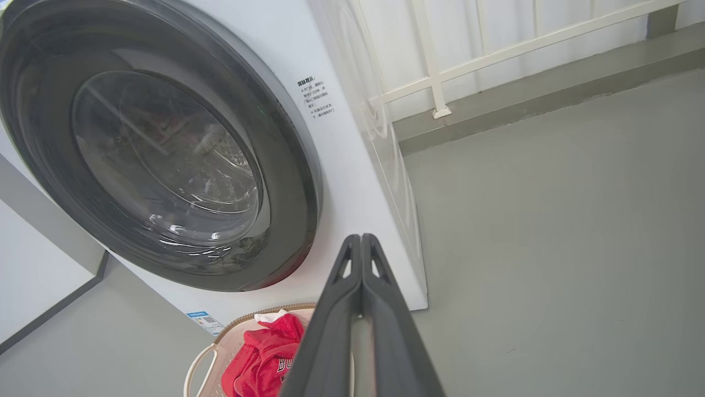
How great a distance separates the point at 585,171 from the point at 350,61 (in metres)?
0.647

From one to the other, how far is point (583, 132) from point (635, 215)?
1.236 feet

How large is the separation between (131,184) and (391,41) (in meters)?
0.875

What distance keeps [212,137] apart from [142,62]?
115mm

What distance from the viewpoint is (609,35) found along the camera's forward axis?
89.5 cm

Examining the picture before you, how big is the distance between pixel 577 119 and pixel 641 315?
689 millimetres

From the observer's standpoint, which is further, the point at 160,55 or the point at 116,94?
the point at 116,94

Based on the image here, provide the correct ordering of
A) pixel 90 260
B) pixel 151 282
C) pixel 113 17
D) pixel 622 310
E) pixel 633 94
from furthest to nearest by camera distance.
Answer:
1. pixel 90 260
2. pixel 633 94
3. pixel 151 282
4. pixel 622 310
5. pixel 113 17

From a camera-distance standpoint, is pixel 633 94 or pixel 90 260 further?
pixel 90 260

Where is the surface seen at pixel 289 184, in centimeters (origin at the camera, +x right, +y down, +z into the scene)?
(-7.8, -1.9, 32.5)

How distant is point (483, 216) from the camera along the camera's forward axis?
65.3 centimetres

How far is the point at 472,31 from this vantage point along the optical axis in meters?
0.891

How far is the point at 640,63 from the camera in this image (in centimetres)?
83.1

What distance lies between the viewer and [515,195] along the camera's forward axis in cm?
67.1

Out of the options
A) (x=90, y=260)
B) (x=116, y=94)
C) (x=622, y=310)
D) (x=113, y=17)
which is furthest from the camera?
(x=90, y=260)

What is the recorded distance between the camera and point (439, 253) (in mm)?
609

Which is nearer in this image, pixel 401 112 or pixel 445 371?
pixel 445 371

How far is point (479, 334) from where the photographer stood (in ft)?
1.478

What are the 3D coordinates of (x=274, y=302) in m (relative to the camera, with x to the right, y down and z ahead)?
(-0.161, 0.206, 0.542)

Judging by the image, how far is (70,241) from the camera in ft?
4.176

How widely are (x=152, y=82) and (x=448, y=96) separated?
0.988 meters

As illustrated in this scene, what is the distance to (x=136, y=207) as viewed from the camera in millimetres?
449

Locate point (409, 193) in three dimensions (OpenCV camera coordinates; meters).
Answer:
(0.131, -0.016, 0.642)
